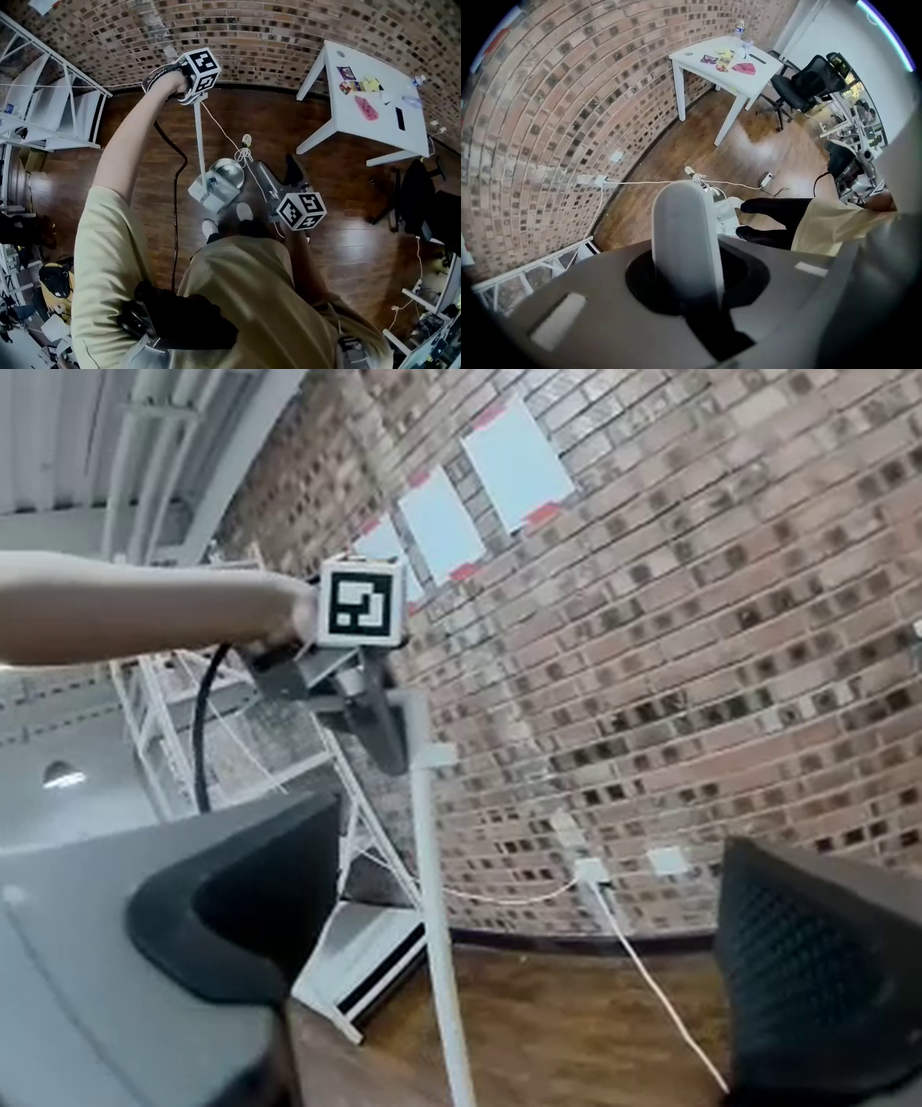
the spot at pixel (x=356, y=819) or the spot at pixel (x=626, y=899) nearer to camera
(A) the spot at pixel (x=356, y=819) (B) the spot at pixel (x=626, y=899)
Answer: B
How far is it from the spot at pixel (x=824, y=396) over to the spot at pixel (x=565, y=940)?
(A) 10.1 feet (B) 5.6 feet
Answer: B
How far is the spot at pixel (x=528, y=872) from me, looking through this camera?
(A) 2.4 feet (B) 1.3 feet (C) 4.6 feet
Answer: C
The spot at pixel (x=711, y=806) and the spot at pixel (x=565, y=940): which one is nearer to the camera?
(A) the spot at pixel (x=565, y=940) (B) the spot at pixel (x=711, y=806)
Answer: B
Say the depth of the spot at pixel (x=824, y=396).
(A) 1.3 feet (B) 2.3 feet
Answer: A
